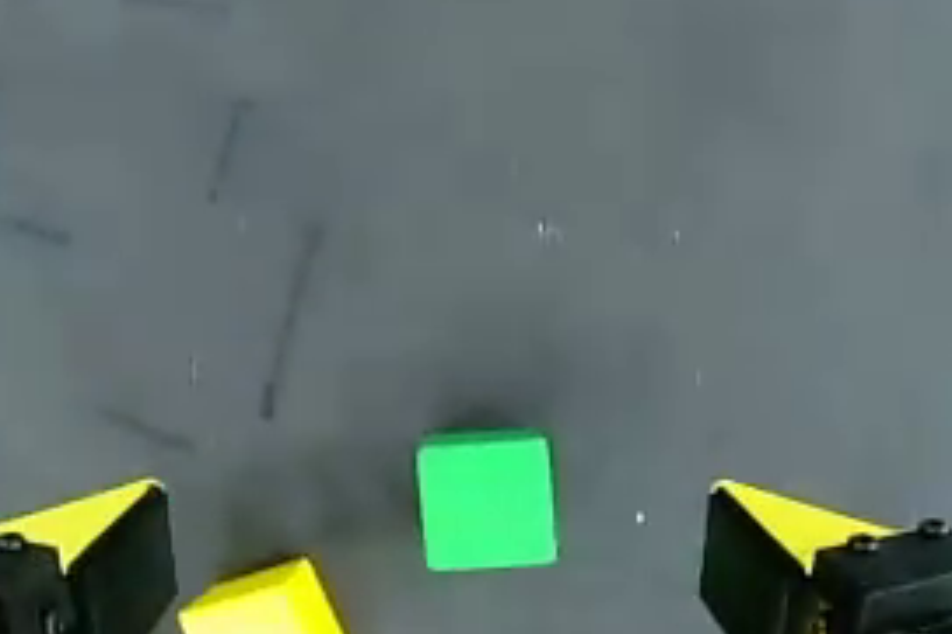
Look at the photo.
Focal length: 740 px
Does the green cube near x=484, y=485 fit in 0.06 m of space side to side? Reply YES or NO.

YES

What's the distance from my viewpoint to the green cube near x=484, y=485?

around 0.160 m

